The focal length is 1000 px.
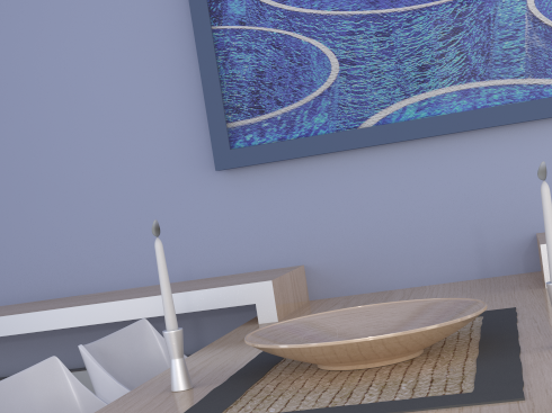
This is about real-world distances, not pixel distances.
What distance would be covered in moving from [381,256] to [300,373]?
1.35 m

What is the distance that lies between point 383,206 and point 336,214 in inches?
6.3

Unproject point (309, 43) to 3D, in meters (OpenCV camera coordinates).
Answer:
(0.11, -0.52, 3.24)

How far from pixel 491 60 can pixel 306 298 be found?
97cm

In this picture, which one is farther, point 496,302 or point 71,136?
point 71,136

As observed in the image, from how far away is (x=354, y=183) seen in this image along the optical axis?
10.8 ft

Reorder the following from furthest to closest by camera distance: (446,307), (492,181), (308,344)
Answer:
(492,181) → (446,307) → (308,344)

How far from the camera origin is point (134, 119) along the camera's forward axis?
136 inches

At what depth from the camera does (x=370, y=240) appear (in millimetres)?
3286

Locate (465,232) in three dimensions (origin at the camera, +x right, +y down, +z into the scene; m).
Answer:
(0.61, 0.08, 3.21)

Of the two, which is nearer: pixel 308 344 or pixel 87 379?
pixel 308 344

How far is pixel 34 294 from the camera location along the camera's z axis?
3.57 m

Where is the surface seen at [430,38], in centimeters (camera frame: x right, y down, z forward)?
(48, -52, 315)

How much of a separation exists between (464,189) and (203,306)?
93cm

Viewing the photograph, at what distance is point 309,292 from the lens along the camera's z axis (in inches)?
131

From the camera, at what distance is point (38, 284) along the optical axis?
3.57 meters

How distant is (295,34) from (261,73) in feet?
0.54

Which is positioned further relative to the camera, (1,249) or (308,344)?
(1,249)

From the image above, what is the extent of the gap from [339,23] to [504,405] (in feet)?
6.47

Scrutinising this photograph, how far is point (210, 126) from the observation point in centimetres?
332

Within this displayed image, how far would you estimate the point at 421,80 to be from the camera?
10.4 feet

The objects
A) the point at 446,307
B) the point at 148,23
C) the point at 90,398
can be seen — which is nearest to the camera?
the point at 446,307

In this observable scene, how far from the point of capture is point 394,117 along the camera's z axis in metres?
3.18
